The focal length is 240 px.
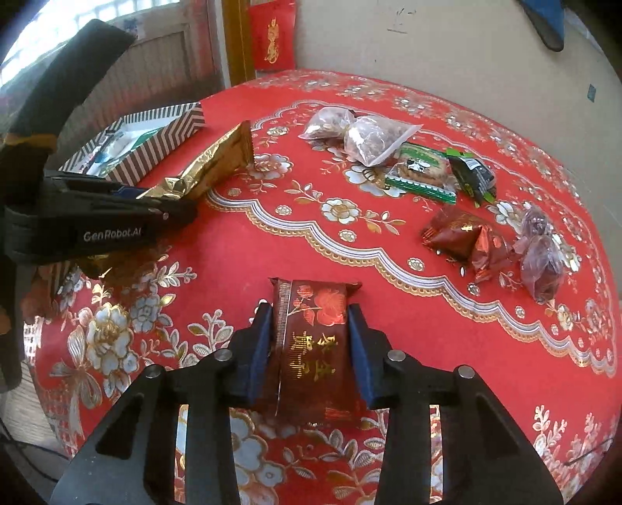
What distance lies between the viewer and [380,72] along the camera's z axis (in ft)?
1.571

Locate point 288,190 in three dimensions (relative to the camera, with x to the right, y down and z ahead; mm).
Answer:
(-16, -53, 192)

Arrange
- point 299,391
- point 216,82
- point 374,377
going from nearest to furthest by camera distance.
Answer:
1. point 374,377
2. point 299,391
3. point 216,82

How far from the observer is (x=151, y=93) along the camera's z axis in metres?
0.425

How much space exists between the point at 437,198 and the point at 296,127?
18.8 cm

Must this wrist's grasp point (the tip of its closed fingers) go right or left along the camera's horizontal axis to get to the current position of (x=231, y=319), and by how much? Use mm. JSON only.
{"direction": "left", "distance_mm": 45}

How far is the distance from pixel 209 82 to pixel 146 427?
0.838m

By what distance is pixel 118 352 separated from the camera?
108 mm

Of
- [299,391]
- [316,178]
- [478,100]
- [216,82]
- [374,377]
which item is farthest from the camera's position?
[216,82]

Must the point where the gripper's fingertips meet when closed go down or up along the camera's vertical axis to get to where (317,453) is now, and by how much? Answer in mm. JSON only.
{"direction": "down", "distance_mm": 58}

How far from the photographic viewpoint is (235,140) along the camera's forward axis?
0.180 metres

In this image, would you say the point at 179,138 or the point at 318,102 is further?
the point at 318,102

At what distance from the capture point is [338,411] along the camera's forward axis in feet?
0.290

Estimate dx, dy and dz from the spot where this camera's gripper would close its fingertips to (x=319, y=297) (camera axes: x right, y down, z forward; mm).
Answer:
(4, -16, -16)

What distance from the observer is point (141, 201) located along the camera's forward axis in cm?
12.0

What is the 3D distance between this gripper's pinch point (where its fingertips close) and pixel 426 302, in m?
0.072

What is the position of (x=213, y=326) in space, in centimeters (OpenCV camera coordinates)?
(-5.3, 4.1, 12.4)

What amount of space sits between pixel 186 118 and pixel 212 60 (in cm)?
53.3

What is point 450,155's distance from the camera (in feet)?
0.593

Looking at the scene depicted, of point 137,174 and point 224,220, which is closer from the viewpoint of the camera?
point 224,220

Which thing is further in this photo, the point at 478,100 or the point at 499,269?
the point at 478,100

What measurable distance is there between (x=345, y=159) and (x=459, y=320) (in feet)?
0.581

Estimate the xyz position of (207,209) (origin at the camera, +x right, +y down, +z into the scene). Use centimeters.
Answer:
(-8.2, -3.7, 18.0)

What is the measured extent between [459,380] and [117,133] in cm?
47.6

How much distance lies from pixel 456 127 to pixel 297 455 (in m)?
0.473

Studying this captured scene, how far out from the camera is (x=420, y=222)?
17.3cm

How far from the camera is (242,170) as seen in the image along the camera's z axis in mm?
210
